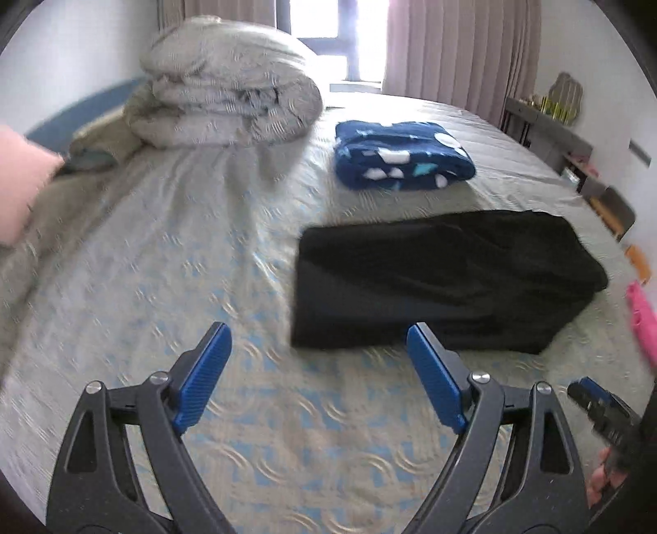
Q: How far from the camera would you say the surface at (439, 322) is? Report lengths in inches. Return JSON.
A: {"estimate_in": 9.2}
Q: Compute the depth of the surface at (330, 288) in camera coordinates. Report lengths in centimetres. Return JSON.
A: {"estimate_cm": 27.6}
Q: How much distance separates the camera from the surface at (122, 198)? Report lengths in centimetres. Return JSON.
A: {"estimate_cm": 44.3}
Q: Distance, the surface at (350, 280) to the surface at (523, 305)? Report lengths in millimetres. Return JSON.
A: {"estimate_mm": 227}
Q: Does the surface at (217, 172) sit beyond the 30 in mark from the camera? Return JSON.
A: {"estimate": false}
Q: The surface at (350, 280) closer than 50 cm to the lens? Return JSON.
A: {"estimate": true}
